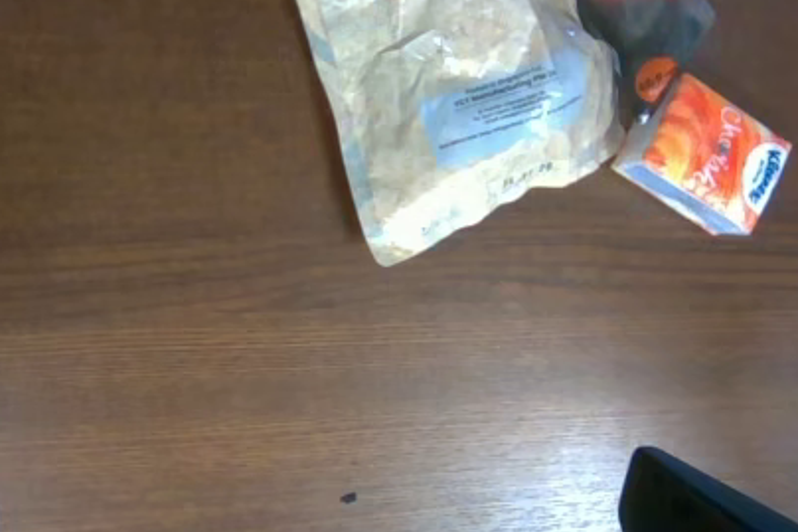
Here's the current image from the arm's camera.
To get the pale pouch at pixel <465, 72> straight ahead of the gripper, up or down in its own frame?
Up.
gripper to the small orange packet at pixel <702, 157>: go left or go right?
Right.
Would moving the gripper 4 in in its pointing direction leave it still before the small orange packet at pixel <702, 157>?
Yes.
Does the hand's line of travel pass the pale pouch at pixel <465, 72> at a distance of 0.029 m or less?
No.
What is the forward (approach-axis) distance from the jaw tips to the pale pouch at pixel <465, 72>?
0.222 m.
